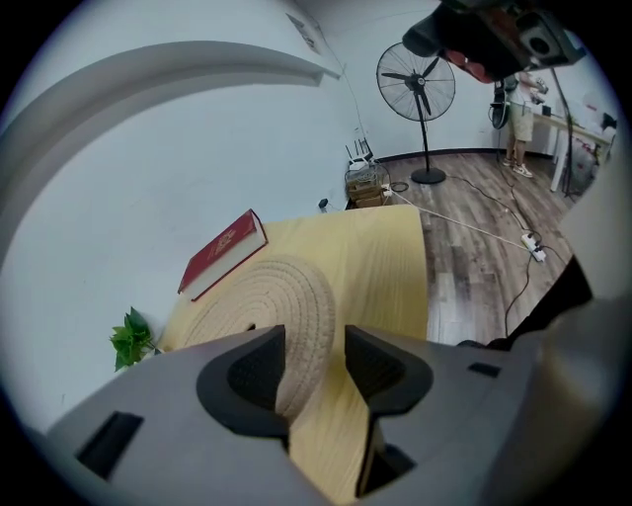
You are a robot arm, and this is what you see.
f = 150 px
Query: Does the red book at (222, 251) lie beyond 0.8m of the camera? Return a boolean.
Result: False
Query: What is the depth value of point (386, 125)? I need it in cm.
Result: 172.0cm, roughly.
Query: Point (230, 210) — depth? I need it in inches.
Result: Point (230, 210) sits about 21.9in away.
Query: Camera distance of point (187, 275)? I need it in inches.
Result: Close to 13.6in.
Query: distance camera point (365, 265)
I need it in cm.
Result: 20.2cm from the camera.
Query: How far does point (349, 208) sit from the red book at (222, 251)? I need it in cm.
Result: Just about 151.5cm.
